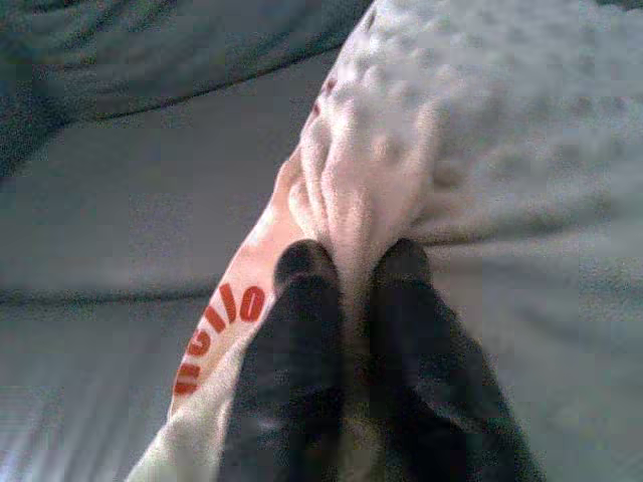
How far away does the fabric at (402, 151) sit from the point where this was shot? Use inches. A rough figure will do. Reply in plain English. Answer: From the lens, the fabric at (402, 151) is about 4 inches away.
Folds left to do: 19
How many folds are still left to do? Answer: There are 19 folds left to do.
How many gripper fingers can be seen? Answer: There are two gripper fingers in view.
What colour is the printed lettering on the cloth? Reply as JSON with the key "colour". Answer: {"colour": "red"}
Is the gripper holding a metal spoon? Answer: No, it isn't.
